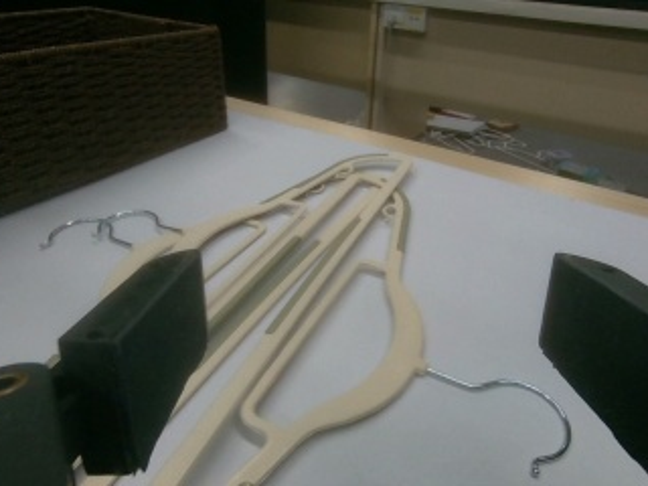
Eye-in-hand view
<question>what depth is the spot at (63, 82) at</question>
<answer>38.4 cm</answer>
<question>At which pixel can you see a single hook, and how far away, in cm? Answer missing if you can't see it.</question>
<answer>(531, 385), 23.6 cm</answer>
